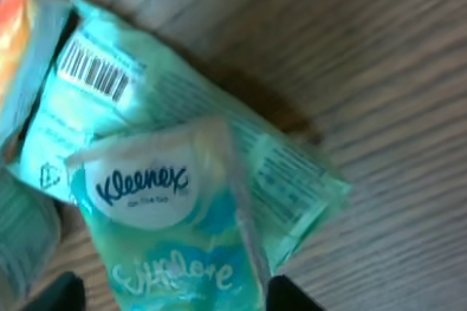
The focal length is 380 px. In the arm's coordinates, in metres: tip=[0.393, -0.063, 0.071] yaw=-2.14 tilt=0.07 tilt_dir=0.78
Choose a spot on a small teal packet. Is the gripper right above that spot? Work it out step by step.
Small teal packet: pixel (157, 182)
Where the gripper would land: (189, 241)
Error right in the image ≈ -0.010 m
Error up in the image ≈ 0.017 m
Image right, in the arm's axes = (cos(yaw), sin(yaw)) = (cos(-2.14), sin(-2.14)) = (-0.539, -0.842)
Image up, in the arm's axes = (-sin(yaw), cos(yaw)) = (0.842, -0.539)
Move = error right × image right + error up × image up = -0.010 × (-0.539, -0.842) + 0.017 × (0.842, -0.539) = (0.020, -0.001) m
Goal = tip + move = (0.393, -0.063) + (0.020, -0.001) = (0.413, -0.064) m
Distance to move = √(0.020² + (-0.001)²) = 0.02002 m
Lined up (within 0.02 m)? 0.02002 ≥ 0.02, so no
